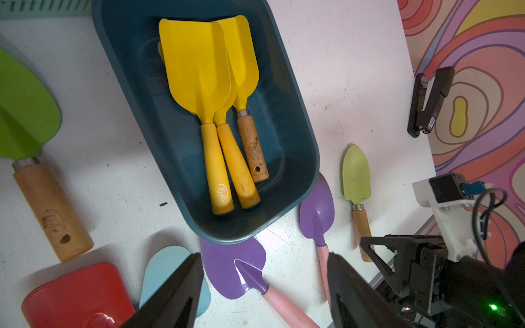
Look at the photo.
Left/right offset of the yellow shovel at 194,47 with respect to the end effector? 73 millimetres to the left.
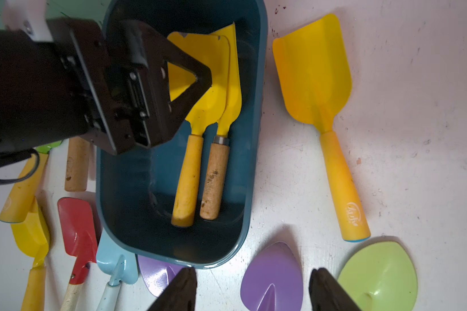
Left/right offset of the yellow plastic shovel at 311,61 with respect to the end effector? 54 millimetres to the right.
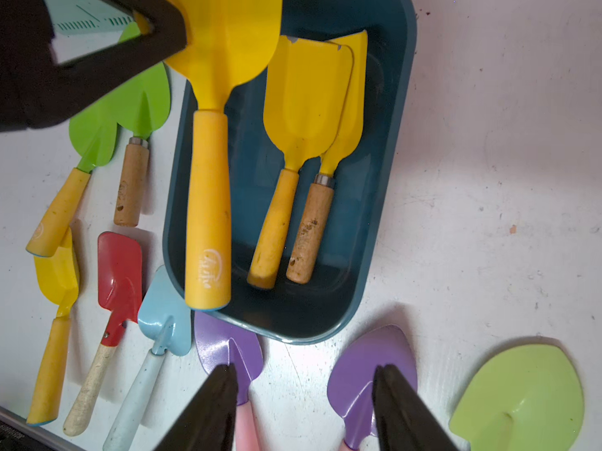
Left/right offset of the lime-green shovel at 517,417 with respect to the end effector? 159 millimetres to the right.
